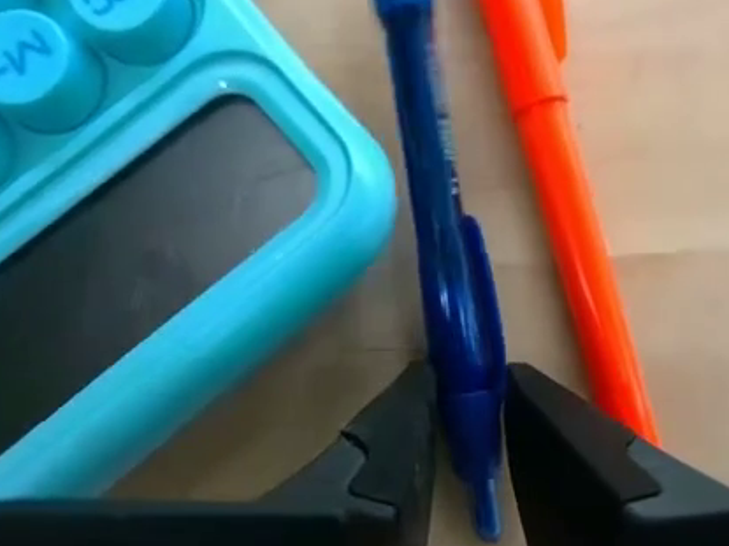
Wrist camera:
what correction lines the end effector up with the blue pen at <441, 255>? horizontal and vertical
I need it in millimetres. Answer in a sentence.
The move is 8 mm to the left and 28 mm up.

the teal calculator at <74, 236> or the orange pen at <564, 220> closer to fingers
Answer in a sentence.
The orange pen is the nearer one.

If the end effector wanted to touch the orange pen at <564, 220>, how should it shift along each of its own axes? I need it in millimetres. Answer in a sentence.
In the end effector's own frame, reaching the orange pen at <564, 220> takes a move of 17 mm to the right, 31 mm up and 13 mm forward.

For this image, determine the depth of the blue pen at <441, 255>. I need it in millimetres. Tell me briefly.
98 mm.

